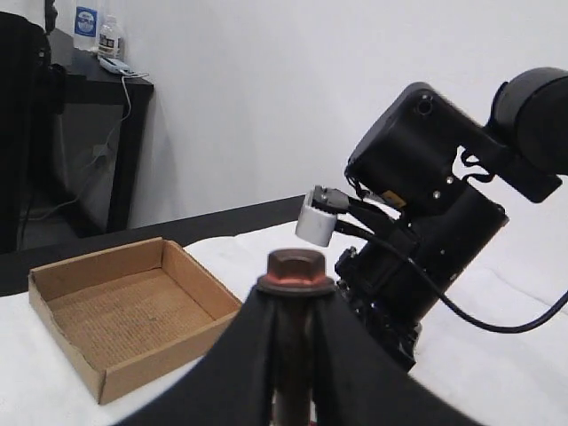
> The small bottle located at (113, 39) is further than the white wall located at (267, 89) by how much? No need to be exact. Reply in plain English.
The small bottle located at (113, 39) is farther by 0.43 m.
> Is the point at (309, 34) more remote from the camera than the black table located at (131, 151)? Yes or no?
No
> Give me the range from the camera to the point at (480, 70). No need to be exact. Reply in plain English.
Around 0.72 m.
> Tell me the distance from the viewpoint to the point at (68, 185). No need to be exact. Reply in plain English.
Approximately 1.93 m.
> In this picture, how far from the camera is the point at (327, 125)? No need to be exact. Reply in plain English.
The camera is 0.95 m from the point at (327, 125).
